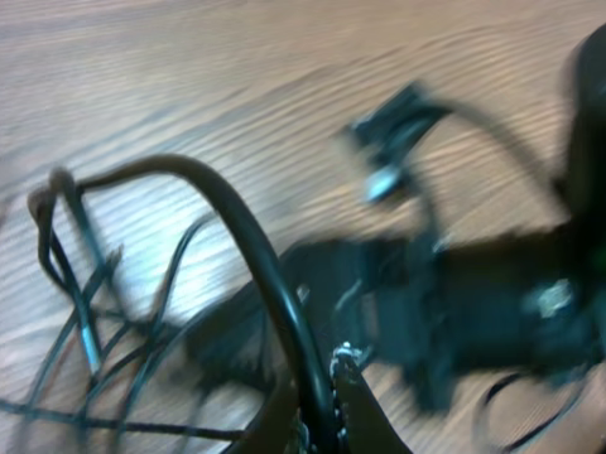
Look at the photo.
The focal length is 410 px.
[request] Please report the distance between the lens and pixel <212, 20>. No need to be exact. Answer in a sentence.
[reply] From the viewpoint of this photo, pixel <212, 20> is 15 in away.
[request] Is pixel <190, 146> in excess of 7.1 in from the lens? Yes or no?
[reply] yes
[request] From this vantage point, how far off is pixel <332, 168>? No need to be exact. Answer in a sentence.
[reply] Seen from the camera, pixel <332, 168> lies at a depth of 15 in.
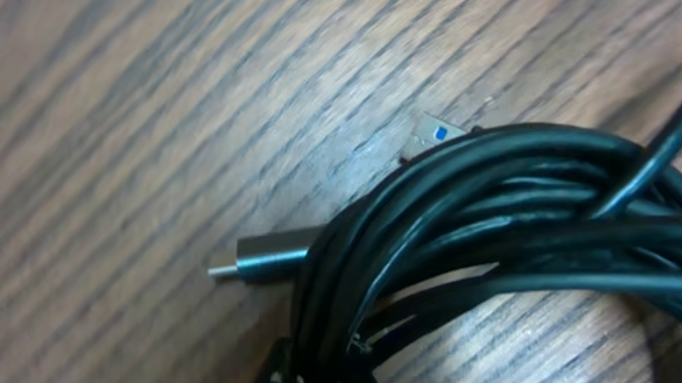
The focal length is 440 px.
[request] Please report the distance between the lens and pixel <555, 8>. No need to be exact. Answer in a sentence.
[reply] From the viewpoint of this photo, pixel <555, 8> is 5 in away.
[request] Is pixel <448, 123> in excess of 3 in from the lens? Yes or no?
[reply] yes
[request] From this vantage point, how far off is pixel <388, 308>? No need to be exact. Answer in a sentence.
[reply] Seen from the camera, pixel <388, 308> lies at a depth of 4 in.
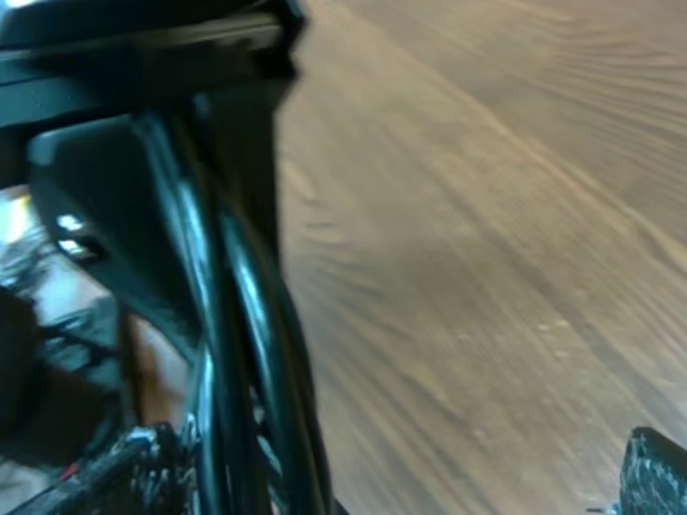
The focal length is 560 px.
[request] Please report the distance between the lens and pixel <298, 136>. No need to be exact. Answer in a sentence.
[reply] From the viewpoint of this photo, pixel <298, 136> is 23 in away.
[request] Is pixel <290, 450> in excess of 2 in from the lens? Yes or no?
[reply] yes
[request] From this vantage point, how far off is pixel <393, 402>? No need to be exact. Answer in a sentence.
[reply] Seen from the camera, pixel <393, 402> lies at a depth of 14 in.
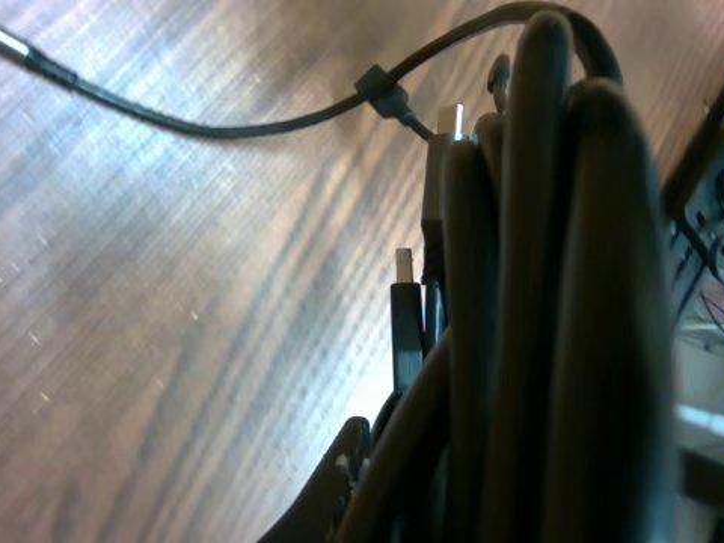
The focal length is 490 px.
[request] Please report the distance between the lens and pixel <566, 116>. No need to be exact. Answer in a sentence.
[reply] From the viewpoint of this photo, pixel <566, 116> is 3 in away.
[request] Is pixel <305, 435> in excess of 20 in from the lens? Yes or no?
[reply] no
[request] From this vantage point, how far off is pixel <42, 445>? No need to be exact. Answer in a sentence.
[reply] Seen from the camera, pixel <42, 445> lies at a depth of 8 in.
